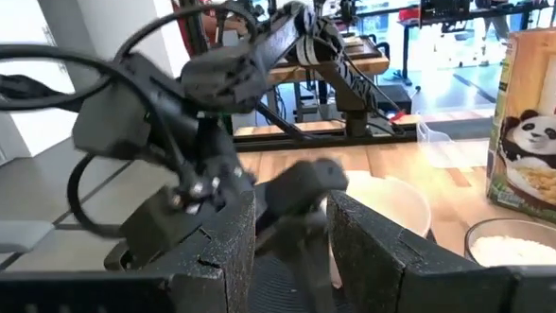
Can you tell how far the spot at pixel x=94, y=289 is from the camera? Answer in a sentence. The depth is 0.034 meters.
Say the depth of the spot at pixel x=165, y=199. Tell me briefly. Estimated at 0.183 meters.
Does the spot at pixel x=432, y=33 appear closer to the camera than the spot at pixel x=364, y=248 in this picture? no
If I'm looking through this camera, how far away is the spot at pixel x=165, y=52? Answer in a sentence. The depth is 3.832 meters.
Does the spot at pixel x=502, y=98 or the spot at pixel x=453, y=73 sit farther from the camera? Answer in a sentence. That would be the spot at pixel x=453, y=73.
